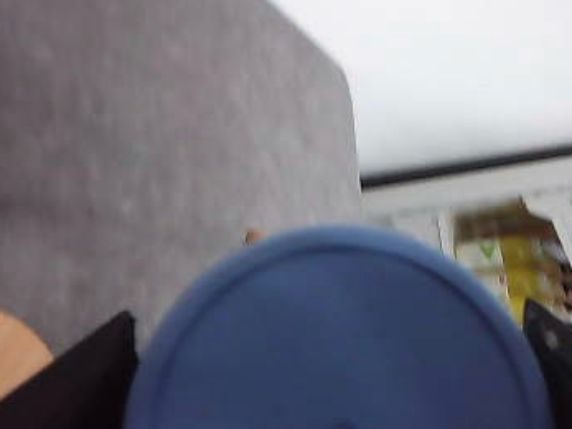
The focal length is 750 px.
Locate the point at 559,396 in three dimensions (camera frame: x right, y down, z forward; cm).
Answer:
(3.7, 2.5, 10.3)

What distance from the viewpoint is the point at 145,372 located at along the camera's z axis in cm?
10.0

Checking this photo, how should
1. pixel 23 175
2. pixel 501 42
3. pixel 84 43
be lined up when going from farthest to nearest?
pixel 501 42, pixel 84 43, pixel 23 175

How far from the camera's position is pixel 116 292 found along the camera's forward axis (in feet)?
1.68

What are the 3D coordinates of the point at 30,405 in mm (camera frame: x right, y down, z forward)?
(-32, 23, 98)

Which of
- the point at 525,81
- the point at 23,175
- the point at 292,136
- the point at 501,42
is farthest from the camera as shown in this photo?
the point at 525,81

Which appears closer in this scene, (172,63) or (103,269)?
(103,269)

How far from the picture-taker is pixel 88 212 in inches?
19.50

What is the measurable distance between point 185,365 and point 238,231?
1.927 feet

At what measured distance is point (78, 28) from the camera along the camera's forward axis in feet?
1.67

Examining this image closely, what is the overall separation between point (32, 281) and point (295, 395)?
371 mm

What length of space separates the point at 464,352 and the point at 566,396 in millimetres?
15

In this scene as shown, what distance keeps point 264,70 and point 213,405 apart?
2.344 feet

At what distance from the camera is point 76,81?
1.640 feet

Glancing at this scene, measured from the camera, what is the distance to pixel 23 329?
41.5 centimetres

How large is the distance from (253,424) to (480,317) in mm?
33

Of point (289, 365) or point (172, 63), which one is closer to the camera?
point (289, 365)

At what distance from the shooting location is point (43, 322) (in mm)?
447

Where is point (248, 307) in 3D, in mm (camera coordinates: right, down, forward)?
(-5, 12, 99)

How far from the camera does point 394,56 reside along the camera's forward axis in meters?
1.01

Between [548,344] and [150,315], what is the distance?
0.46 metres

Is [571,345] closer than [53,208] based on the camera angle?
Yes

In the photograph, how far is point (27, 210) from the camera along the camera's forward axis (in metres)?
0.45
